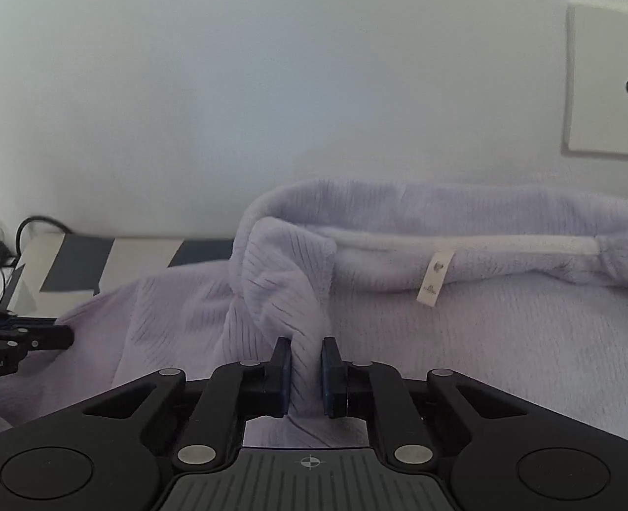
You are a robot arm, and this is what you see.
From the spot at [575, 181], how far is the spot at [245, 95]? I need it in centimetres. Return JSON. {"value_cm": 21.7}
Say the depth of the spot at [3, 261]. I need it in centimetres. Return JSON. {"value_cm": 43.8}
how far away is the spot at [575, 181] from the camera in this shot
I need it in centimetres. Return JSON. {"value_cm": 19.0}
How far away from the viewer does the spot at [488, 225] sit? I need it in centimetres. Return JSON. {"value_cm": 20.4}
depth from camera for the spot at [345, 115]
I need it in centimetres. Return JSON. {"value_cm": 20.9}
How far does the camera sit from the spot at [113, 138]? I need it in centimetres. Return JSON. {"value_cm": 25.9}
